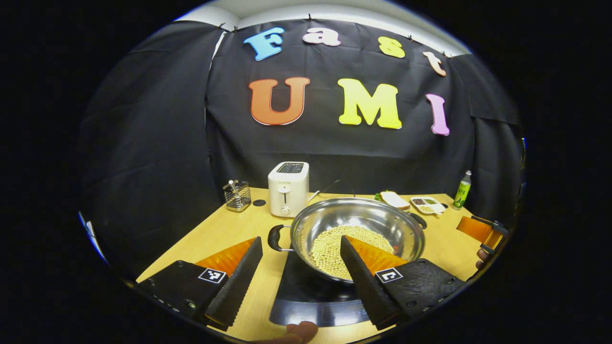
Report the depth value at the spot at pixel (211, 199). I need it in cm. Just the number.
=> 77.9
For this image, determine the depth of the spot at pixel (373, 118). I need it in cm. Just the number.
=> 72.0
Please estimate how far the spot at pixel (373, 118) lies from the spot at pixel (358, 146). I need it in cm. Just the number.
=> 20.2
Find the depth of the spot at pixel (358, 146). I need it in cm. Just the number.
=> 75.9
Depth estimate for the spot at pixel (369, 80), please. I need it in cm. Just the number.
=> 65.8
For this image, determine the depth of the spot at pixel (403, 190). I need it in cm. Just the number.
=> 80.1
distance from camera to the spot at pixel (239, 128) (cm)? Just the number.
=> 75.9
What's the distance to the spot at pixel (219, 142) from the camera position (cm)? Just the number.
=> 78.1
